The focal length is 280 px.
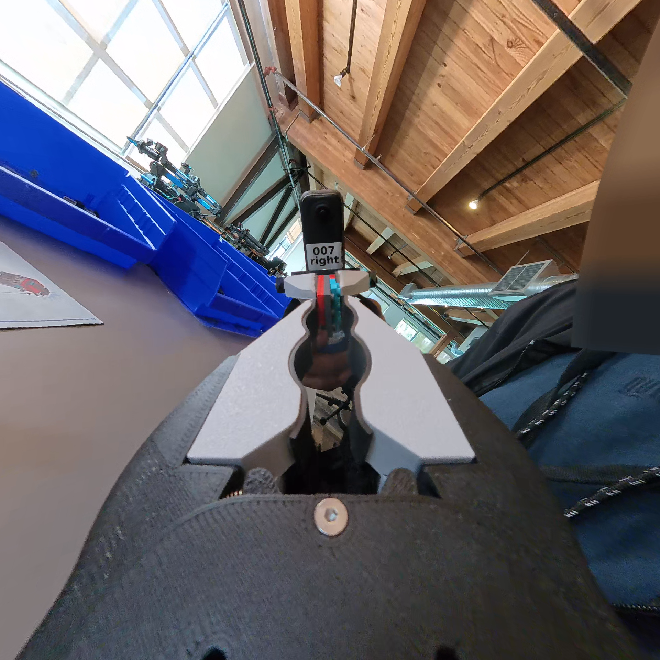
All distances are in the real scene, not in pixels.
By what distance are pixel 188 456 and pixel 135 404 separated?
192mm

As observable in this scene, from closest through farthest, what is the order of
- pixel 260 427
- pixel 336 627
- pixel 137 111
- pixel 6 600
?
pixel 336 627 < pixel 260 427 < pixel 6 600 < pixel 137 111

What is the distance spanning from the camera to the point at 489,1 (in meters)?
2.084

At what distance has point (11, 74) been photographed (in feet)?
6.606

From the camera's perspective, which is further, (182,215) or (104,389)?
(182,215)

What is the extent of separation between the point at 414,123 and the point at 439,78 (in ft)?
2.420

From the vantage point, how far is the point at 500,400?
0.276m

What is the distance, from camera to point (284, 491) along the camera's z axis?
0.243m

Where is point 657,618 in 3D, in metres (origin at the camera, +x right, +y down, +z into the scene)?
(0.149, 0.131, 0.126)

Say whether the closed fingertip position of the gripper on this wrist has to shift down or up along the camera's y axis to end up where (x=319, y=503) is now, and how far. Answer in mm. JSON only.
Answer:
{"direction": "down", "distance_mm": 49}

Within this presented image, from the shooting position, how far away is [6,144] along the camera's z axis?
44.1 cm

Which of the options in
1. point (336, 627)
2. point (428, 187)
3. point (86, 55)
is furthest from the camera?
point (428, 187)

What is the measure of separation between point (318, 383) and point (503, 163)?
4046 millimetres

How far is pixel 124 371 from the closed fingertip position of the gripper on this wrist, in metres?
0.200

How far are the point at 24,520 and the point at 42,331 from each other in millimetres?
152

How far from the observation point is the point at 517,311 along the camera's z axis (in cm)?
36.3

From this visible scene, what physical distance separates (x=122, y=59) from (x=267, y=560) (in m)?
4.031

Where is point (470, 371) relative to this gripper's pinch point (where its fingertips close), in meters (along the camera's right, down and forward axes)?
(0.183, 0.070, 0.208)

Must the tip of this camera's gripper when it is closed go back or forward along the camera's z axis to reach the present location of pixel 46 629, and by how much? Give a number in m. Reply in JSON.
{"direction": "back", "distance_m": 0.111}

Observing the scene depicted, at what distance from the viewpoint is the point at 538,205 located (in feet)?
10.999

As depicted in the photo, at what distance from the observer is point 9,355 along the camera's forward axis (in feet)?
0.583

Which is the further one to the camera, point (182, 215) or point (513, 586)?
point (182, 215)

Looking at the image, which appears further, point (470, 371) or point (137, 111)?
point (137, 111)

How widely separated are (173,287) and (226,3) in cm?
431.1

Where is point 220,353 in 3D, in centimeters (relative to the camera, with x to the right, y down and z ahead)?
(-15.6, 3.4, 39.5)

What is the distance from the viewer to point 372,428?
0.070 meters

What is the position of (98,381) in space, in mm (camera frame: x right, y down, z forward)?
(-175, 39, 208)
